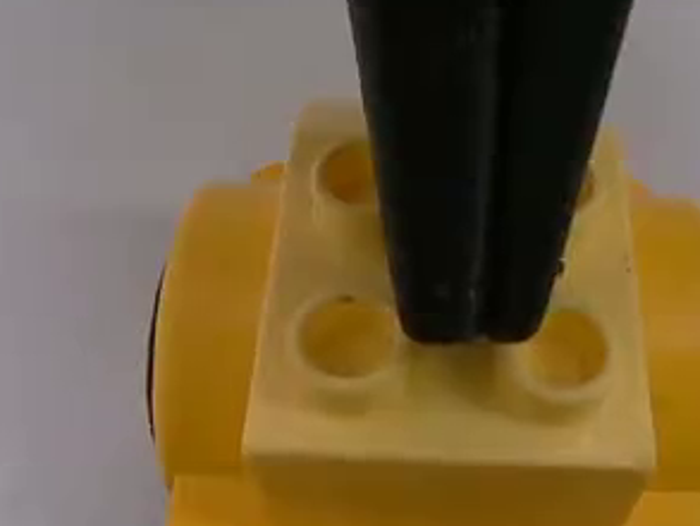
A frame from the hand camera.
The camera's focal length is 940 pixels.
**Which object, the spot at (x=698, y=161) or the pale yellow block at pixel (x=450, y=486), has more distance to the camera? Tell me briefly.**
The spot at (x=698, y=161), by depth.

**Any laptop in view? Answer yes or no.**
no

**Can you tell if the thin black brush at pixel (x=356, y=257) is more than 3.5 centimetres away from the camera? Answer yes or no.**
I can't spot any thin black brush.

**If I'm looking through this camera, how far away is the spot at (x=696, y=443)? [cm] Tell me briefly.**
Its depth is about 9 centimetres.

